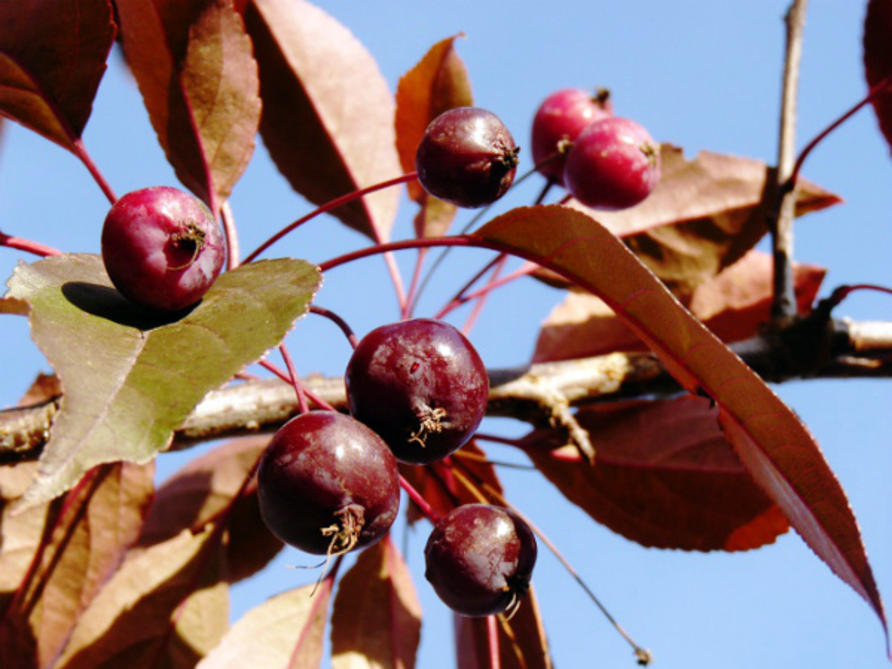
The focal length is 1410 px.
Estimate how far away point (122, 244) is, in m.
0.13
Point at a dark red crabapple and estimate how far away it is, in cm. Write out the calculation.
Pixel: (418, 388)
Endpoints: (367, 335), (467, 440)
Size in pixels = sqrt((467 - 367)^2 + (440 - 335)^2) = 145 px
True size ≈ 1.4 cm
Depth = focal length * true size / size in pixels = 1410 * 1.4 / 145 = 13.6 cm
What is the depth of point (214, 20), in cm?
16.8
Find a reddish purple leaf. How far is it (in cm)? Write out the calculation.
Pixel: (702, 375)
Endpoints: (538, 208), (883, 628)
Size in pixels = sqrt((883 - 538)^2 + (628 - 208)^2) = 544 px
True size ≈ 5.3 cm
Depth = focal length * true size / size in pixels = 1410 * 5.3 / 544 = 13.7 cm
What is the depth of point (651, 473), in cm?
18.5
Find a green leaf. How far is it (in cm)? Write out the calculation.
Pixel: (143, 356)
Endpoints: (24, 495), (318, 272)
Size in pixels = sqrt((318 - 24)^2 + (495 - 272)^2) = 369 px
True size ≈ 3.2 cm
Depth = focal length * true size / size in pixels = 1410 * 3.2 / 369 = 12.2 cm
